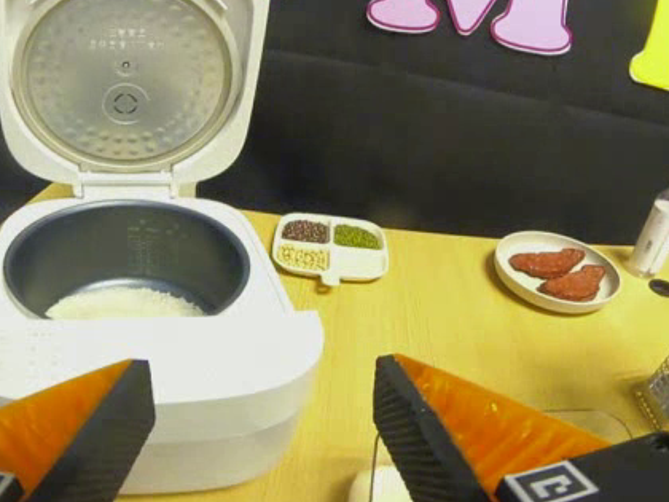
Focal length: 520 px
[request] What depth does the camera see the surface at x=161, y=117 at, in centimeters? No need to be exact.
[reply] about 43 centimeters
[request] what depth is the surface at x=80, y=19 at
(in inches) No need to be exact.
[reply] about 13 inches
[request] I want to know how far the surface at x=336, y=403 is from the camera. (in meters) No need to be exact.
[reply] about 0.48 meters
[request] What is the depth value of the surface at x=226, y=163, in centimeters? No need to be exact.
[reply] about 48 centimeters
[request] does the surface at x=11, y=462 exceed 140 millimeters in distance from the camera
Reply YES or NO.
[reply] NO
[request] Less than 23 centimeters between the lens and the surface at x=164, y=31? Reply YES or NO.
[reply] NO
